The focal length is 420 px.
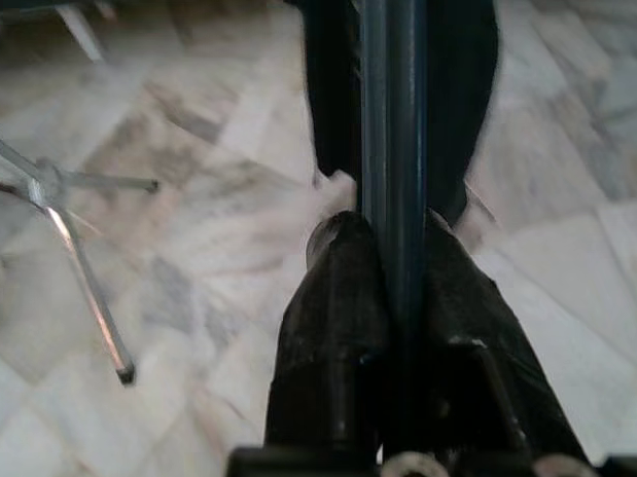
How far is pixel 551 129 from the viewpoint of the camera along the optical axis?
97.5 cm

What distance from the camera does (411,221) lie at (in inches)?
2.54

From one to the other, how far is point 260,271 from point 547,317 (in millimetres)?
559

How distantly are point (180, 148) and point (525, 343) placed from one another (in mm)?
1097

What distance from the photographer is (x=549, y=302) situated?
78.1 centimetres

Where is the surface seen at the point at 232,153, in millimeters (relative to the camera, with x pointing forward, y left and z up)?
(1027, 217, 212)

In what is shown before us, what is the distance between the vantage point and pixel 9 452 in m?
0.746

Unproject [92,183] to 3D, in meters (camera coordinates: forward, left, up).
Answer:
(0.798, 0.443, 0.108)

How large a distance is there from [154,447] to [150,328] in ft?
0.715

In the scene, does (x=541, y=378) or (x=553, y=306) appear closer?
(x=541, y=378)

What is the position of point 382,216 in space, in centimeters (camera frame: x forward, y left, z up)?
(6.7, -1.0, 0.4)

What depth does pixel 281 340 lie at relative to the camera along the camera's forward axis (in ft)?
0.203

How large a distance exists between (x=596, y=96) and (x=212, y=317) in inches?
41.48

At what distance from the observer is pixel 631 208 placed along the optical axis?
2.802 feet

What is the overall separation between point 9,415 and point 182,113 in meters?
0.793

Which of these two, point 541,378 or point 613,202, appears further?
point 613,202

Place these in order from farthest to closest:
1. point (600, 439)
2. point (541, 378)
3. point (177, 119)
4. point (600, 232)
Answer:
point (177, 119), point (600, 232), point (600, 439), point (541, 378)

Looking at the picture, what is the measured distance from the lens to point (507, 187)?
0.904 m

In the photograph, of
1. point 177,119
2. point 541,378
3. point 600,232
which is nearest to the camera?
point 541,378

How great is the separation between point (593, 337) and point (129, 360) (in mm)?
861

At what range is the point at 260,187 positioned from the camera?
96.2cm

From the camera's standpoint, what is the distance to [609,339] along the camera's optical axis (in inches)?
29.39

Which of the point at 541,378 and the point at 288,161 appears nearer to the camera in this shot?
the point at 541,378
